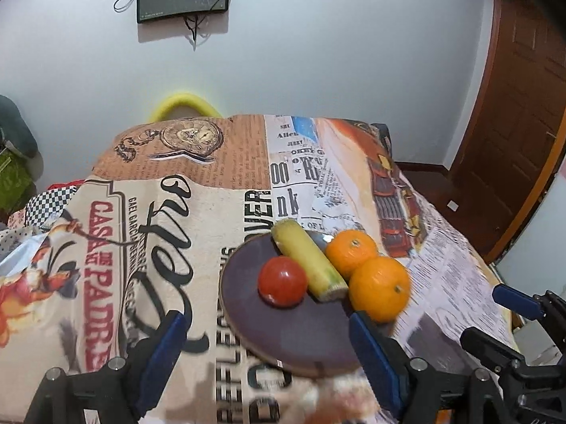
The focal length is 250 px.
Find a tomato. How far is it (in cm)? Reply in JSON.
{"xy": [282, 283], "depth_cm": 22.6}
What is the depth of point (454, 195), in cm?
155.9
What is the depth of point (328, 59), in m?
0.98
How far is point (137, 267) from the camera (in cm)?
25.1
